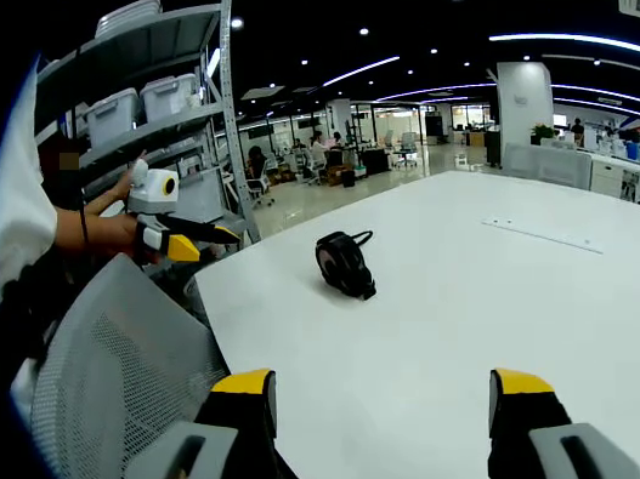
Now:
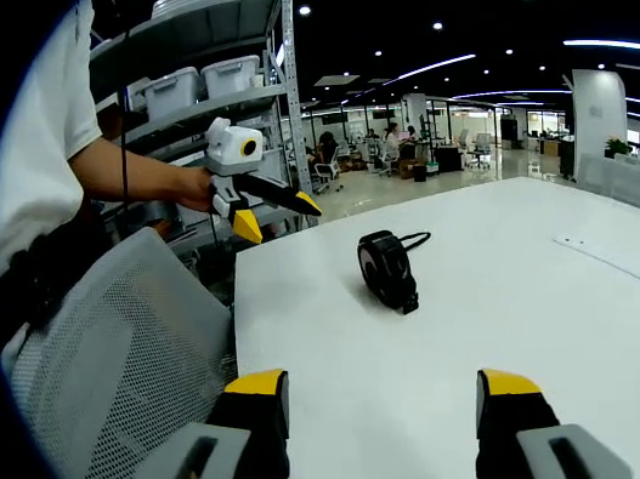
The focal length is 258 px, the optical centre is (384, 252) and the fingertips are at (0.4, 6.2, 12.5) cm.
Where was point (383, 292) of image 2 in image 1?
[344, 284]
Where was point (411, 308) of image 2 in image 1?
[370, 294]
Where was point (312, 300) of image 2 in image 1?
[280, 301]
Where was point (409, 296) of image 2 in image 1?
[367, 284]
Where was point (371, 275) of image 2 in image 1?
[330, 272]
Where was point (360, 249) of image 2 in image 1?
[318, 250]
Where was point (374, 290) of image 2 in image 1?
[335, 284]
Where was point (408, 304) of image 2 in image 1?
[367, 291]
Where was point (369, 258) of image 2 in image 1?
[329, 257]
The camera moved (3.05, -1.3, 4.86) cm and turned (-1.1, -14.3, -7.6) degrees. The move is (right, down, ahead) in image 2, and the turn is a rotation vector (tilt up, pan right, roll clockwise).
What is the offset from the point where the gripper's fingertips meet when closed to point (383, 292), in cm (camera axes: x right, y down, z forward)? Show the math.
Same point in image 1: (344, 284)
Lens distortion: small
With the camera's turn undone = (344, 284) rotated by (1.1, 14.3, 7.6) degrees = (405, 277)
Shift in x = 405 - 383 = 22 px
Pixels from centre = 405 - 384 = 21 px
Depth = (focal length * move right - pixels from centre * move ahead) / shift = (258 * 3.05 - 21 * 4.86) / 22 = (786.9 - 102.06) / 22 = 684.84 / 22 = 31.1 cm
Right of the camera = (x - centre x) * depth / focal length = (383 - 384) * 31.1 / 258 = -0.1 cm
Down from the camera = (y - centre y) * depth / focal length = (292 - 252) * 31.1 / 258 = 4.8 cm
From the fingertips = (right, down, depth) - fingertips = (-0.1, 4.8, 31.1) - (0.4, 6.2, 12.5) = (-0.5, -1.4, 18.6) cm
Between the fingers? no
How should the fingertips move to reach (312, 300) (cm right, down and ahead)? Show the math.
Same point in image 1: (280, 301)
Lens distortion: too large to triangulate
Depth by eye: about 35.9 cm
Right of the camera: about -10.3 cm
Down from the camera: about 6.8 cm
From the fingertips = (right, down, depth) - fingertips = (-10.3, 6.8, 35.9) - (0.4, 6.2, 12.5) = (-10.7, 0.6, 23.4) cm
Between the fingers? no
